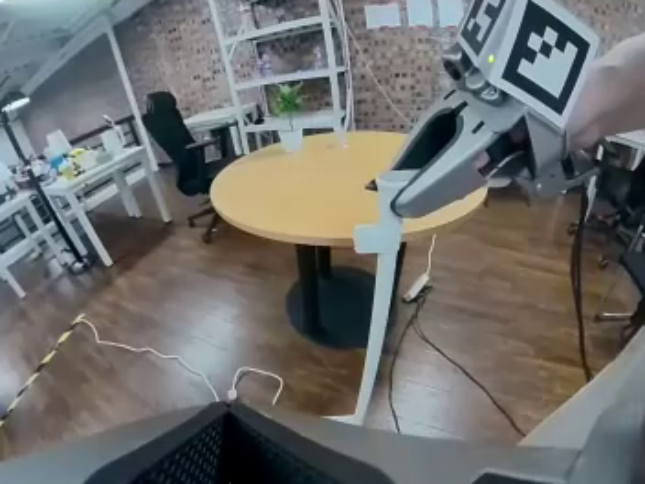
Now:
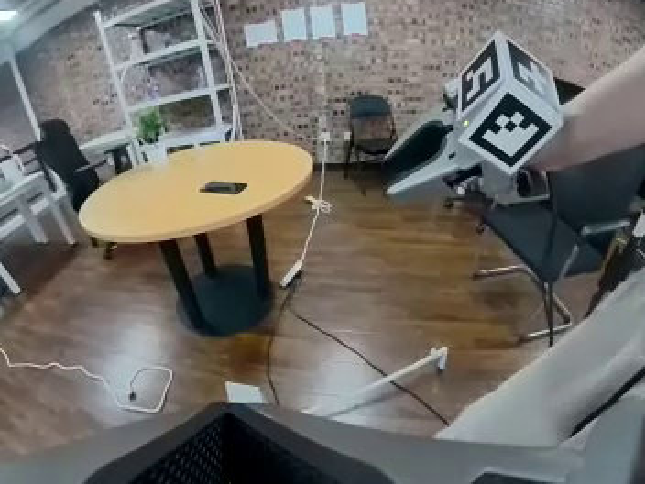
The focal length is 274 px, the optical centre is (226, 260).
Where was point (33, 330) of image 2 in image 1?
[125, 308]
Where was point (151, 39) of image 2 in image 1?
[261, 14]
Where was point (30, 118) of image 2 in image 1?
[126, 91]
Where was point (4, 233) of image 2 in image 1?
[96, 203]
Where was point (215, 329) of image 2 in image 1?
[331, 339]
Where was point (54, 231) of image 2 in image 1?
[148, 206]
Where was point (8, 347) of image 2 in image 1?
[97, 322]
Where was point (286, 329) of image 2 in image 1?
[410, 351]
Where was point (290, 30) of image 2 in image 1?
[415, 14]
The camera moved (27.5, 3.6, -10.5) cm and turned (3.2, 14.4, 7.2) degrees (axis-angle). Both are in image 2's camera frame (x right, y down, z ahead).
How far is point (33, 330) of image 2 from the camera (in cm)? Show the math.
Match in image 1: (125, 308)
Lens distortion: too large to triangulate
Depth ≈ 159.9 cm
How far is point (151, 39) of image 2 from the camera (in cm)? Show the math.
Match in image 1: (261, 14)
Lens distortion: too large to triangulate
Depth ≈ 250.6 cm
